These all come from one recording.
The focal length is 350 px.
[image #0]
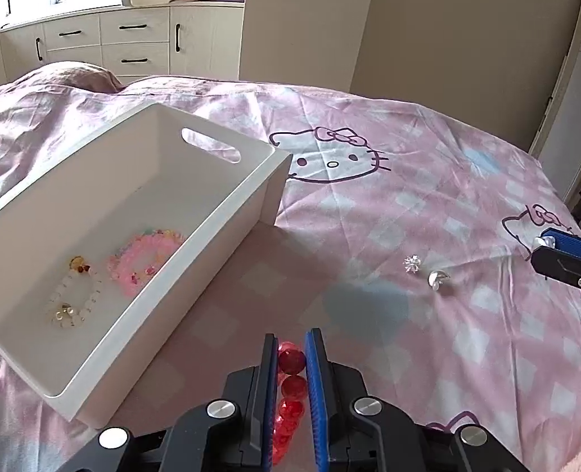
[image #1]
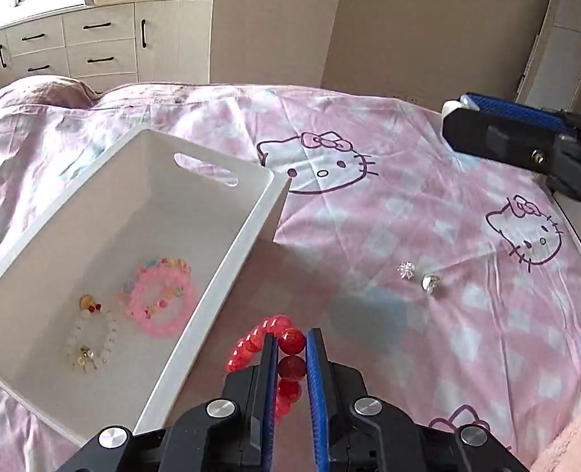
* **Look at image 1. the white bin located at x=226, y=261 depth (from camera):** 10.2 in.
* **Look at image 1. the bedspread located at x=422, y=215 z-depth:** 17.6 in.
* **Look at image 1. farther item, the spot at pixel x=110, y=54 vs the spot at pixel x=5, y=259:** The spot at pixel x=110, y=54.
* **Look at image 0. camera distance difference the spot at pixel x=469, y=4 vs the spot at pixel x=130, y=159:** 21.0 in.
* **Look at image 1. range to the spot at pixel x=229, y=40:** 38.2 in.
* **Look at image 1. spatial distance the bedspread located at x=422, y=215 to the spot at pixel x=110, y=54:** 57.8 in.
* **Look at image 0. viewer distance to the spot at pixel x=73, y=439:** 7.5 in.
